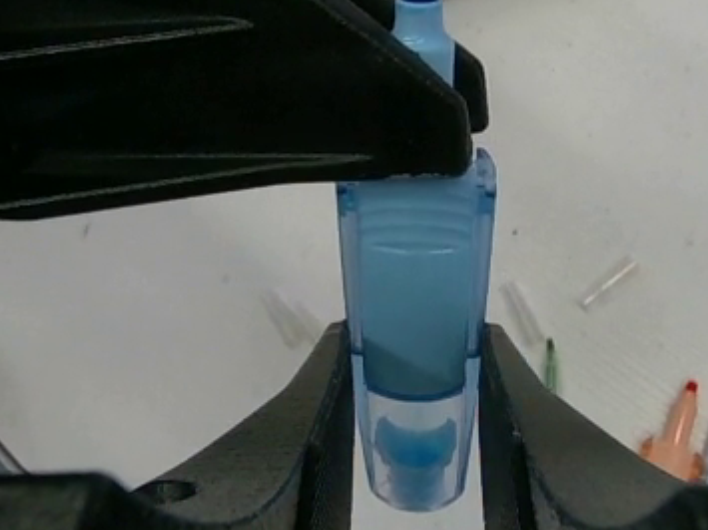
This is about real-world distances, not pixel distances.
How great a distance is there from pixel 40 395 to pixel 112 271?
0.077 metres

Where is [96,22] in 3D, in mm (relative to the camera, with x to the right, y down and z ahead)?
(-34, -33, 107)

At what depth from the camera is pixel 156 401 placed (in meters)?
0.430

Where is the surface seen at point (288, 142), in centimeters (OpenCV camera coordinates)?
(-0.9, -1.8, 11.4)

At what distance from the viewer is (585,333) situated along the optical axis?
378mm

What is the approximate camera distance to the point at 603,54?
0.416m

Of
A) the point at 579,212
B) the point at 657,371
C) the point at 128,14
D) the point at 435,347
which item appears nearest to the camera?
the point at 128,14

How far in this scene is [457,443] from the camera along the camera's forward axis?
0.155 meters

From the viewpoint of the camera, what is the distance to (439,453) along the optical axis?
0.504ft

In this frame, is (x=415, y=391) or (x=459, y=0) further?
(x=459, y=0)

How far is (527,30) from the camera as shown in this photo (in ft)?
1.417

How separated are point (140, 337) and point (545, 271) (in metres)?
0.222

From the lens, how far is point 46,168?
0.394ft

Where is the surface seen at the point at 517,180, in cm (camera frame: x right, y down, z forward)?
(8.7, -4.5, 40.9)

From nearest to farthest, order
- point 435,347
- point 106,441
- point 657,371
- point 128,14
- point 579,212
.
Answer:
point 128,14
point 435,347
point 657,371
point 579,212
point 106,441

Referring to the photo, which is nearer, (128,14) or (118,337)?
(128,14)

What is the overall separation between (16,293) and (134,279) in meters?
0.075

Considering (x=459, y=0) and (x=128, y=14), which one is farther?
(x=459, y=0)

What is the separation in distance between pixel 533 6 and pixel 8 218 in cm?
37.5

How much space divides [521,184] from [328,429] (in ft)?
1.075

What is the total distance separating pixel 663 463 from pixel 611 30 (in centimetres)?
23.1

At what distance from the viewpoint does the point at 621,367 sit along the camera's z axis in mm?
368

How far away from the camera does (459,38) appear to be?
1.450 feet
